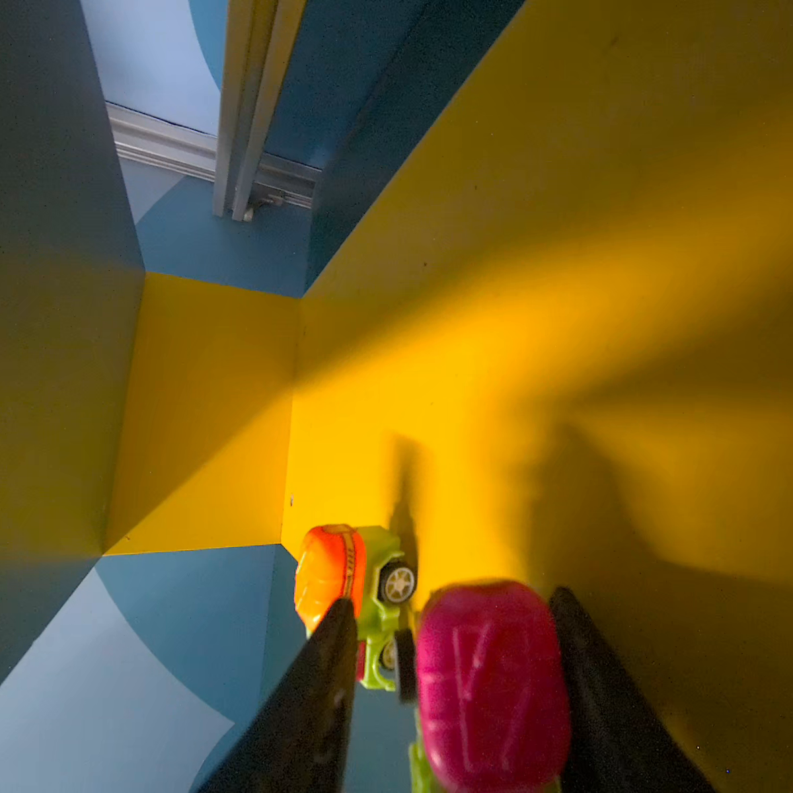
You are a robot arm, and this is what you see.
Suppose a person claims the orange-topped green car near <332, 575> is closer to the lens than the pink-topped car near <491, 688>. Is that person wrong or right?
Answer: wrong
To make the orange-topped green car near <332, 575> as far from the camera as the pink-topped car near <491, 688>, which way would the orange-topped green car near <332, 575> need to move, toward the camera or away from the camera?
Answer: toward the camera
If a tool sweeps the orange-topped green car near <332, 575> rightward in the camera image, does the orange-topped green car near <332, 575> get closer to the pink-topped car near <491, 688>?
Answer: yes
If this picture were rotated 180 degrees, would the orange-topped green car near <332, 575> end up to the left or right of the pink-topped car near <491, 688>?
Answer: right
